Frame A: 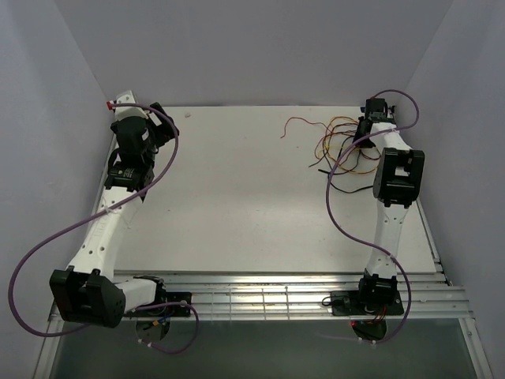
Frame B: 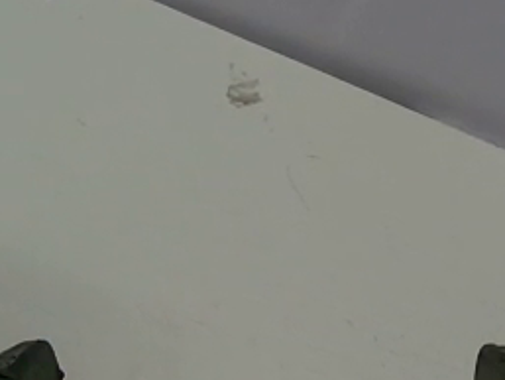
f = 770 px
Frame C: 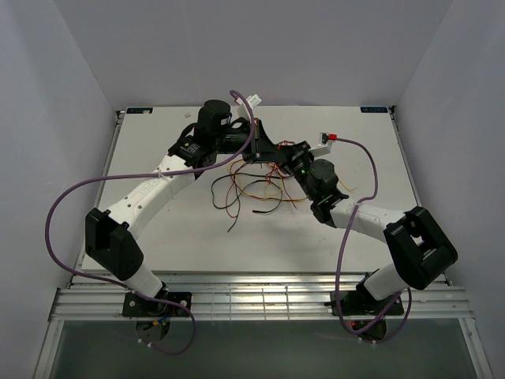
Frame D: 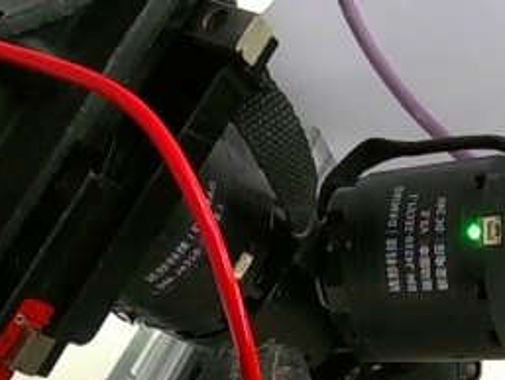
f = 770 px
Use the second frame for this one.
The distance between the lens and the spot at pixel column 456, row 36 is 57.1 centimeters.
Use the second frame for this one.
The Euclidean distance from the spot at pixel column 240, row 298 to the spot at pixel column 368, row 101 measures 20.9 centimeters.
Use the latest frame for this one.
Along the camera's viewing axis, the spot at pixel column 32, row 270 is 15.7 centimeters out.
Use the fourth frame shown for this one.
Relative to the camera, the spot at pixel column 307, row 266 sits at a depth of 22.5 centimeters.
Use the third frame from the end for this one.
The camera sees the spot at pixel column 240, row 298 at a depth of 49.4 centimeters.
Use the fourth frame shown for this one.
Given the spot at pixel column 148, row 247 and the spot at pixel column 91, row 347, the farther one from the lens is the spot at pixel column 91, row 347.
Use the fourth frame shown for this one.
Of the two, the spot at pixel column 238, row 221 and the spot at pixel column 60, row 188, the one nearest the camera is the spot at pixel column 60, row 188.
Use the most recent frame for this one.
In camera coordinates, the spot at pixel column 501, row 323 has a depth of 19.4 centimeters.
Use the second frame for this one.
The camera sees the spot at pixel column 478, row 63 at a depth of 58.5 centimeters.
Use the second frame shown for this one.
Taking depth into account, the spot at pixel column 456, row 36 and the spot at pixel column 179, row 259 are 26.1 centimeters apart.
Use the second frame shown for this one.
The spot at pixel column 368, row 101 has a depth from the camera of 61.5 centimeters.
